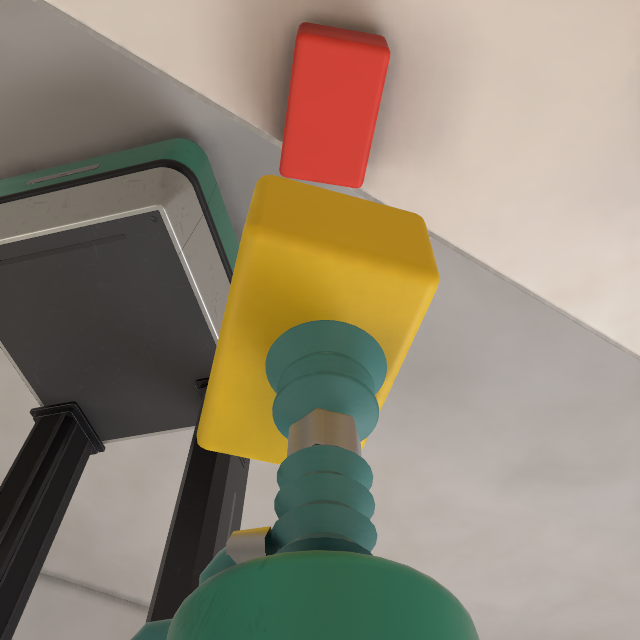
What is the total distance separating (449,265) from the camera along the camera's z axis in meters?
1.302

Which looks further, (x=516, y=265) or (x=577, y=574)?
(x=577, y=574)

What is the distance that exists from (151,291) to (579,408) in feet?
3.598

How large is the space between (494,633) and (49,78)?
7.187 ft

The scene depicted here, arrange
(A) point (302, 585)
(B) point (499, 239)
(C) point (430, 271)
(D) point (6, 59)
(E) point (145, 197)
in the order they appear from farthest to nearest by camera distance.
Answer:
(D) point (6, 59)
(E) point (145, 197)
(B) point (499, 239)
(C) point (430, 271)
(A) point (302, 585)

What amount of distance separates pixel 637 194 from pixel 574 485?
159.9 cm

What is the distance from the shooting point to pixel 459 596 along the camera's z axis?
6.684 ft

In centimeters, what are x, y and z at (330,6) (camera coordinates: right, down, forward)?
(0.4, -13.1, 25.4)

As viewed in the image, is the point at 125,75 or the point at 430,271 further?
the point at 125,75

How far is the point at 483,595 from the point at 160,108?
180.2cm

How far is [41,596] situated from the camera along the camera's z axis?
194.4 centimetres

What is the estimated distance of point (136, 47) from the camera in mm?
265

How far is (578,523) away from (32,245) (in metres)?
1.644

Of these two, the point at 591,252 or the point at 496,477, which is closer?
the point at 591,252

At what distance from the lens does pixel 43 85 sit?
1.099 metres

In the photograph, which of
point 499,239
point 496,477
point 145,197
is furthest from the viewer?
point 496,477

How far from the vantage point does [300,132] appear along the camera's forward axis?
10.12 inches

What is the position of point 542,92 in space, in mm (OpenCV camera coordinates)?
(100, -102, 273)

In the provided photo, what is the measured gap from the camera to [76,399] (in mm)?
1203

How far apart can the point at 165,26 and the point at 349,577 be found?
257 mm

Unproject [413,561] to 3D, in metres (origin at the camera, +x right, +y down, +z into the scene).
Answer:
(0.296, 0.764, 1.926)

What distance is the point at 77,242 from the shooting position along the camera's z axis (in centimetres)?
99.9

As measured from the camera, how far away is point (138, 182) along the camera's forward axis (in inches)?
38.80
